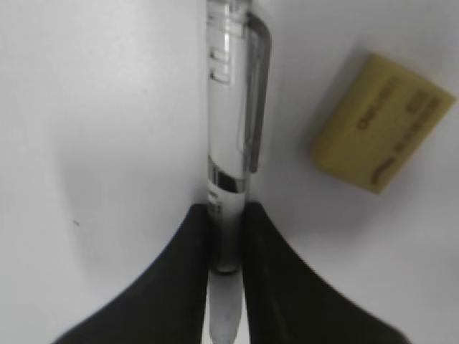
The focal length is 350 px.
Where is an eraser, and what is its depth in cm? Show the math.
Location: (391, 107)
Edges: (344, 180), (415, 74)
Apparent span = sqrt((415 - 344)^2 + (180 - 74)^2) = 128 px
Physical span ≈ 3.0 cm
Depth = focal length * physical span / apparent span = 350 * 3.0 / 128 = 8.2 cm
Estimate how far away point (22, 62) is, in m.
0.086
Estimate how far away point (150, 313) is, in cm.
6.4
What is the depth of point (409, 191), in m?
0.108
